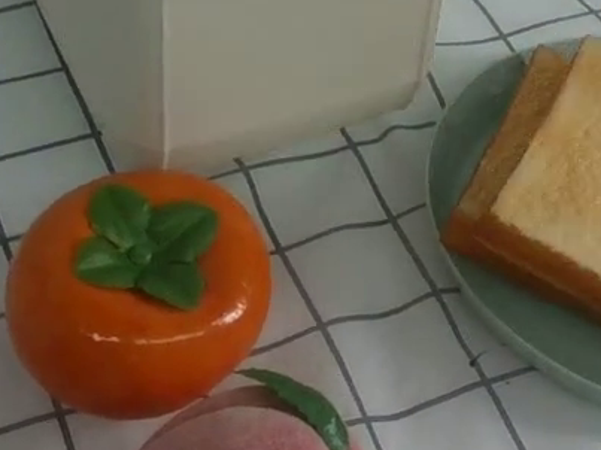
If I'm looking through this camera, how far away is the spot at <476, 206>?
1) 24.6 centimeters
2) 12.6 centimeters
3) 47.7 centimeters
Answer: 3) 47.7 centimeters
What depth does the camera see the spot at <85, 434> at?
1) 44.3 centimeters
2) 67.8 centimeters
Answer: 1) 44.3 centimeters
How far away from the viewer does the spot at <72, 198> sit?
1) 20.8 centimeters
2) 43.2 centimeters
Answer: 2) 43.2 centimeters
Tell me which of the spot at <79, 102> and the spot at <118, 15> sits nearer to the lens.
1) the spot at <118, 15>
2) the spot at <79, 102>
Answer: 1) the spot at <118, 15>
How far back from the lens is the spot at <20, 371>?
1) 68.1 centimeters
2) 45.6 centimeters
Answer: 2) 45.6 centimeters
Could you estimate how far the spot at <166, 66> is from the camera?
1) 66.6 centimeters
2) 44.2 centimeters
3) 100.3 centimeters
4) 151.2 centimeters
Answer: 2) 44.2 centimeters
Estimate the distance that separates the spot at <20, 371> and the spot at <476, 206>.
1) 16.7 centimeters
2) 23.4 centimeters
3) 11.9 centimeters
Answer: 1) 16.7 centimeters
